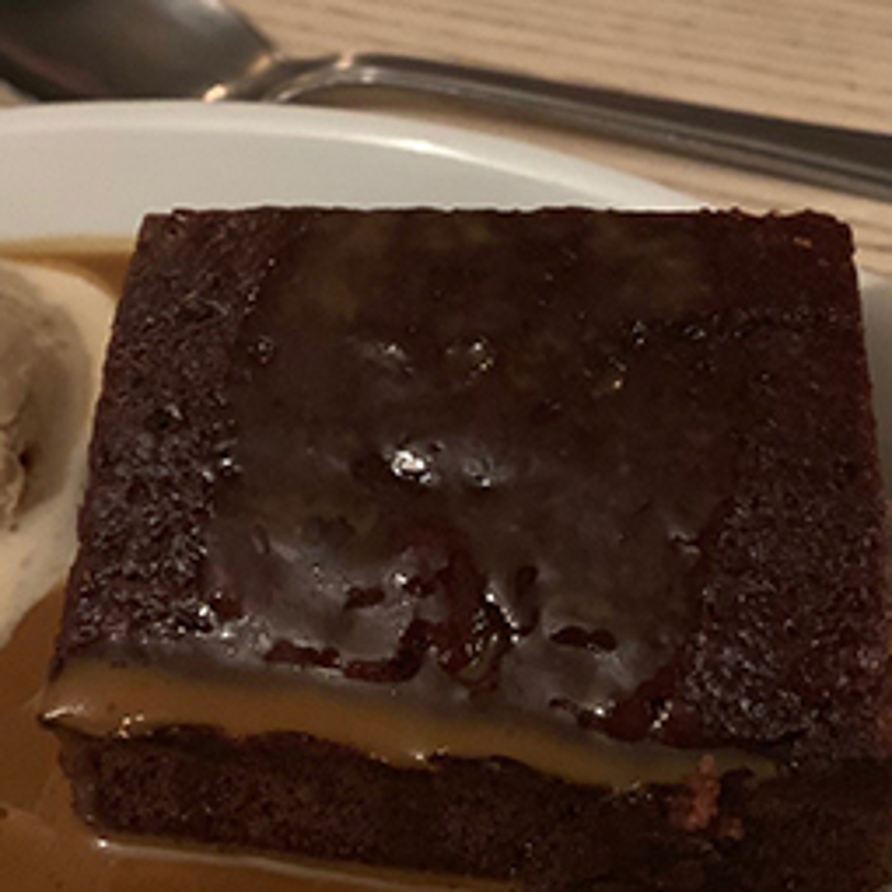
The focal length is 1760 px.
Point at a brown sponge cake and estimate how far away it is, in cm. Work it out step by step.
Location: (491, 554)
Edge pixels: (85, 498), (890, 603)
Size in the image = √((890 − 85)² + (603 − 498)²) = 812 px
True size ≈ 9.0 cm
Distance from the camera = focal length × true size ÷ size in the image = 1760 × 9.0 ÷ 812 = 19.5 cm
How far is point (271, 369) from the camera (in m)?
0.209
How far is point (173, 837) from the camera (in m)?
0.210
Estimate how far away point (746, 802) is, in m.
0.188
